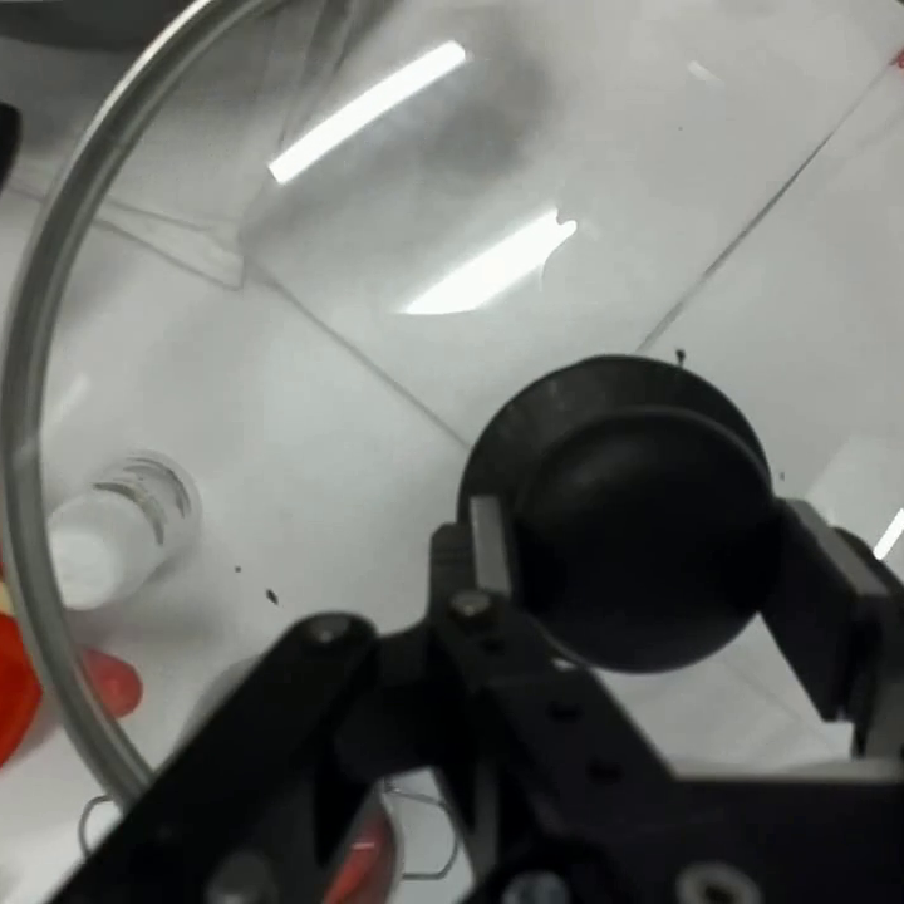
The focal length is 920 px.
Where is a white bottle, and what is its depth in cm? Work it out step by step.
Pixel: (113, 527)
Edges: (85, 487), (152, 575)
Size in pixels = √((152 - 85)² + (575 - 487)²) = 111 px
Physical size ≈ 3.6 cm
Depth = focal length × physical size / size in pixels = 920 × 3.6 / 111 = 29.8 cm
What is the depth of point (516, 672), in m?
0.106
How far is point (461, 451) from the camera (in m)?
0.352
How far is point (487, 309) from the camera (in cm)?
33.9
